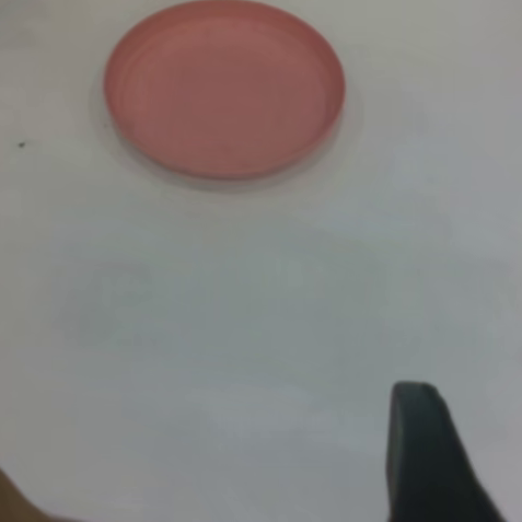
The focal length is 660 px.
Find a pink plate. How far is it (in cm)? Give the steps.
Location: (225, 89)
Endpoints: (104, 84), (343, 94)
Span in pixels = sqrt((343 - 104)^2 + (94 - 84)^2) = 239 px
Real span ≈ 20.1 cm
Depth = focal length * real span / span in pixels = 660 * 20.1 / 239 = 55.5 cm
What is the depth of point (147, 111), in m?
0.558
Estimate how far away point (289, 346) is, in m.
0.460
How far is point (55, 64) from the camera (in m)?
0.590
